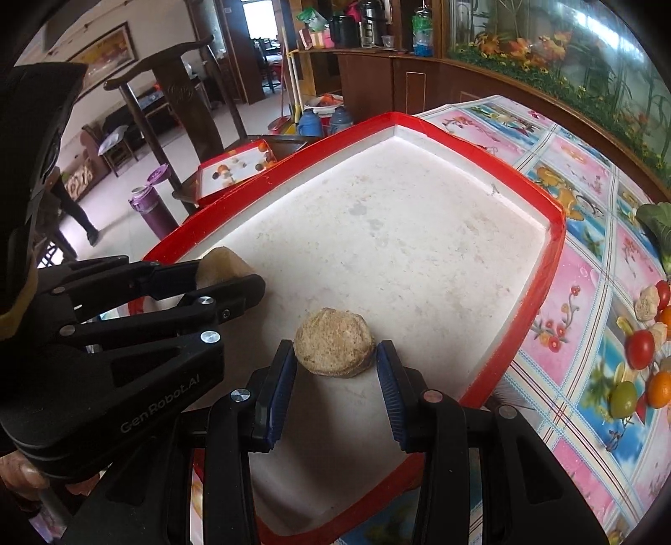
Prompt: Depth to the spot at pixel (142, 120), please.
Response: Approximately 0.506 meters.

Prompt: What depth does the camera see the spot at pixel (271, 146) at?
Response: Approximately 0.814 meters.

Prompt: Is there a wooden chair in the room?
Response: Yes, there is.

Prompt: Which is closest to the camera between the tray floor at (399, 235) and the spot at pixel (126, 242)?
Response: The tray floor at (399, 235).

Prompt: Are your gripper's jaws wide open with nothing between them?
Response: No, there's a round tan item between the jaws.

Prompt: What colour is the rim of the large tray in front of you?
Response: Red.

